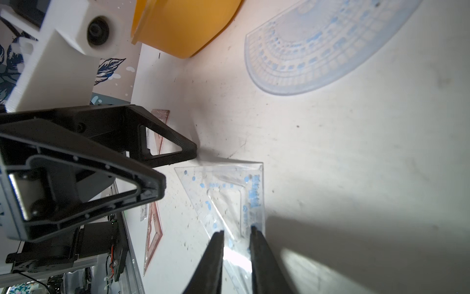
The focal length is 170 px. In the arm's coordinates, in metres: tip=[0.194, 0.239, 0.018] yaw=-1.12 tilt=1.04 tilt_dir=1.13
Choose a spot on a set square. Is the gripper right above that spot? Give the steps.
Set square: at (254, 201)
Where the gripper would land: (250, 236)
Gap right in the image ~ 0.004 m
Gap up in the image ~ 0.020 m
Image right, in the arm's axes = (cos(yaw), sin(yaw)) = (cos(-1.12), sin(-1.12)) = (0.436, -0.900)
Image up, in the arm's axes = (-sin(yaw), cos(yaw)) = (0.900, 0.436)
Move = gap right * image right + gap up * image up = 0.004 * (0.436, -0.900) + 0.020 * (0.900, 0.436) = (0.020, 0.005) m
New position = tip + move = (0.194, 0.239) + (0.020, 0.005) = (0.214, 0.244) m
Distance to move = sqrt(0.020**2 + 0.005**2) = 0.021 m
Lined up (within 0.02 m)? 0.021 >= 0.02, so no
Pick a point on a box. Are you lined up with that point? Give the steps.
Box: at (183, 28)
Where the gripper would land: (250, 236)
Gap right in the image ~ -0.049 m
Gap up in the image ~ 0.166 m
Image right, in the arm's axes = (cos(yaw), sin(yaw)) = (cos(-1.12), sin(-1.12)) = (0.436, -0.900)
Image up, in the arm's axes = (-sin(yaw), cos(yaw)) = (0.900, 0.436)
Move = gap right * image right + gap up * image up = -0.049 * (0.436, -0.900) + 0.166 * (0.900, 0.436) = (0.128, 0.116) m
New position = tip + move = (0.194, 0.239) + (0.128, 0.116) = (0.322, 0.355) m
Distance to move = sqrt(0.128**2 + 0.116**2) = 0.173 m
Lined up (within 0.02 m)? 0.173 >= 0.02, so no
